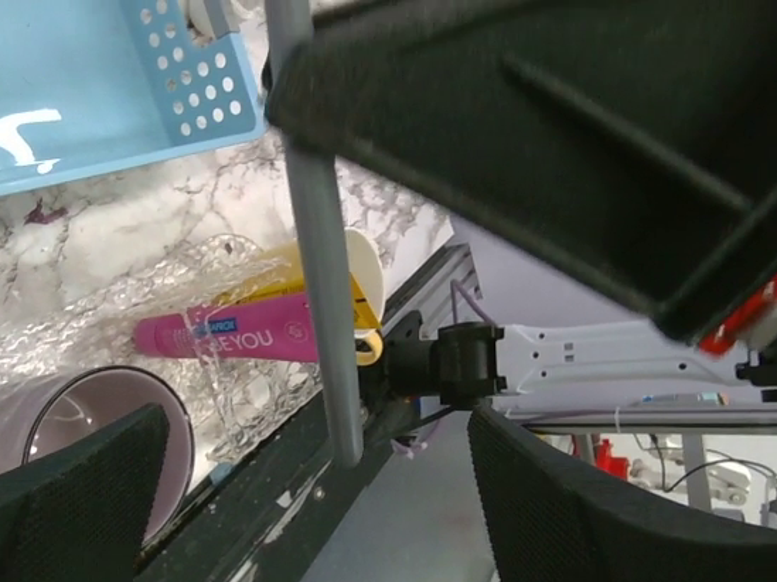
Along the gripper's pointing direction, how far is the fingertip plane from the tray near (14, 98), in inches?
9.0 in.
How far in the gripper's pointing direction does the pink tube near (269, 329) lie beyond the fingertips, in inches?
4.7 in.
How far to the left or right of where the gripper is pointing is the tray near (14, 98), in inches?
7.1 in left.
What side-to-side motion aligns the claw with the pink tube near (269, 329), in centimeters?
3.2 cm left.
